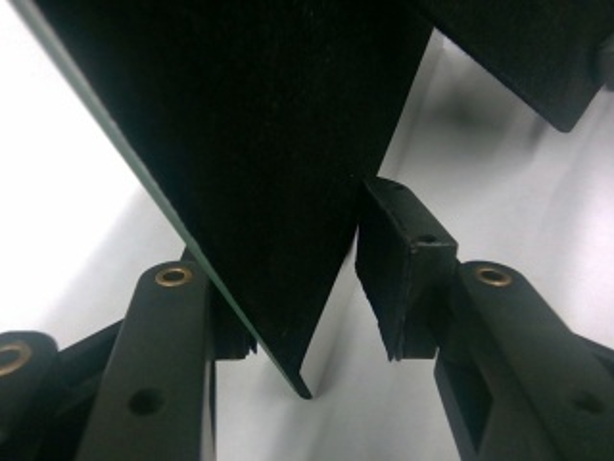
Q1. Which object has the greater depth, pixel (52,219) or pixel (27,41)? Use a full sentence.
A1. Between pixel (52,219) and pixel (27,41), the one lying at greater depth is pixel (27,41).

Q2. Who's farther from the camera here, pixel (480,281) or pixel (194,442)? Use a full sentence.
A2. Depth comparison of pixel (480,281) and pixel (194,442): the farther is pixel (480,281).

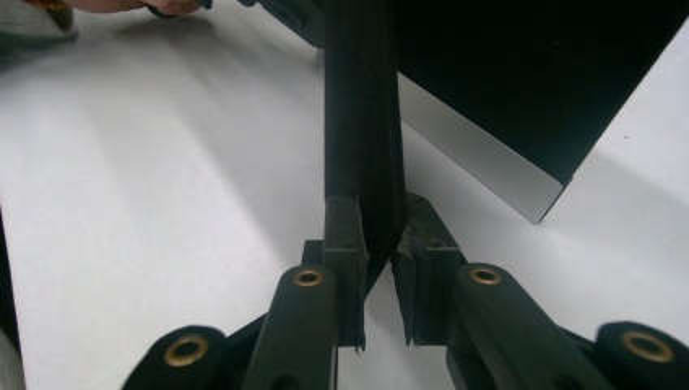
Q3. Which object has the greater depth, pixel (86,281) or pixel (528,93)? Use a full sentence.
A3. Between pixel (86,281) and pixel (528,93), the one lying at greater depth is pixel (86,281).

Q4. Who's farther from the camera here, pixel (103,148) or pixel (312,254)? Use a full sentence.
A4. Depth comparison of pixel (103,148) and pixel (312,254): the farther is pixel (103,148).

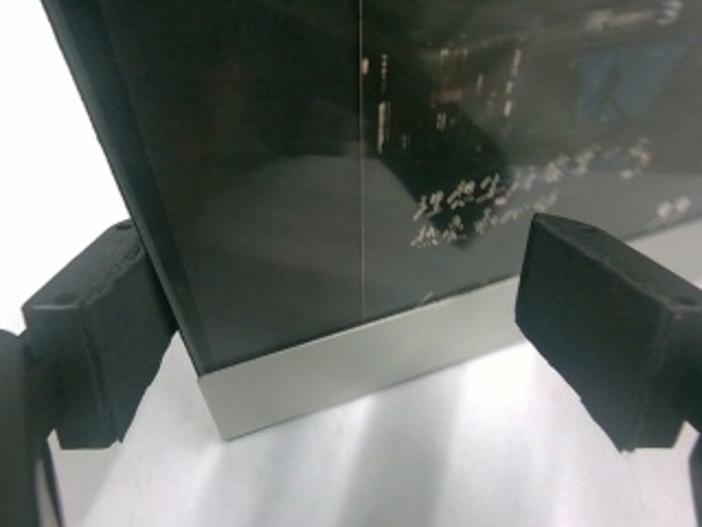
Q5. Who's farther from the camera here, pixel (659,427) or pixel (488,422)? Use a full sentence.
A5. Depth comparison of pixel (659,427) and pixel (488,422): the farther is pixel (488,422).

